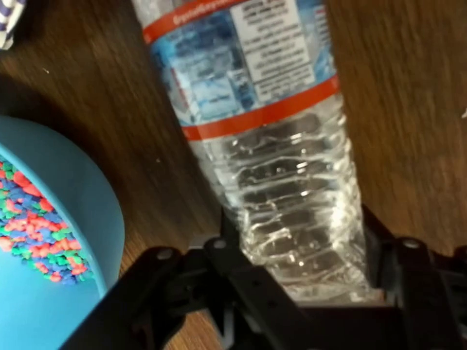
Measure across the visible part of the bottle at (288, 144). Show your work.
Actual size ≈ 5.4 cm
Endpoints: (198, 163), (347, 133)
Size in the image = √((347 - 198)² + (163 - 133)²) = 152 px
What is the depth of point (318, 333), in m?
0.08
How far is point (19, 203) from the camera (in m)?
0.23
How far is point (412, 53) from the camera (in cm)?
14.6
